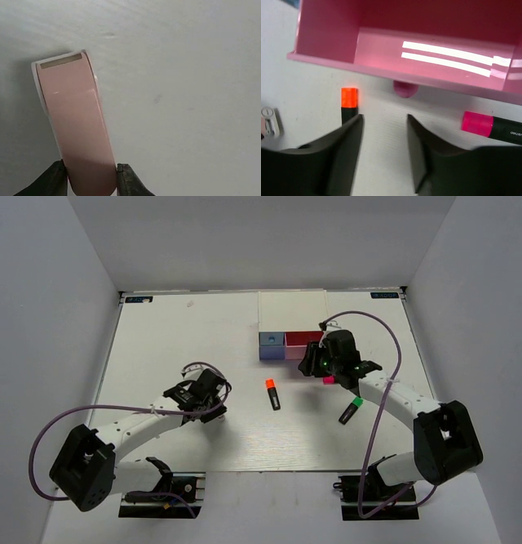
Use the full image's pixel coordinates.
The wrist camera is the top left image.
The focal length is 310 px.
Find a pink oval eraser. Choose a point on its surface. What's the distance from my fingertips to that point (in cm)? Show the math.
Where the fingertips would meet: pixel (92, 170), depth ≈ 14.9 cm
Pink oval eraser: pixel (77, 126), depth ≈ 13.3 cm
Forward = object depth − fingertip depth = 13.3 − 14.9 = -1.6 cm
Right of the fingertips ≈ -0.6 cm
Down from the fingertips ≈ -2.1 cm
Total distance = √(forward² + right² + down²) = √((-1.6)² + (-0.6)² + (-2.1)²) = 2.7 cm
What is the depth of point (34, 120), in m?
0.173
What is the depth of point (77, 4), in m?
0.153
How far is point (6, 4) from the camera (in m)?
0.145
